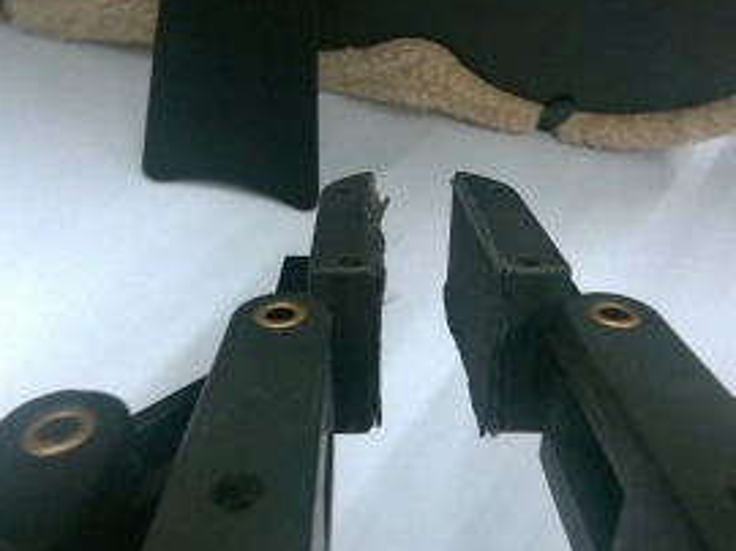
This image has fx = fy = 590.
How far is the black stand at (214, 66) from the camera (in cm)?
17.4
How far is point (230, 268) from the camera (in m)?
0.167
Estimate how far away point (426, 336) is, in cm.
16.3
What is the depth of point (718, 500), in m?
0.047
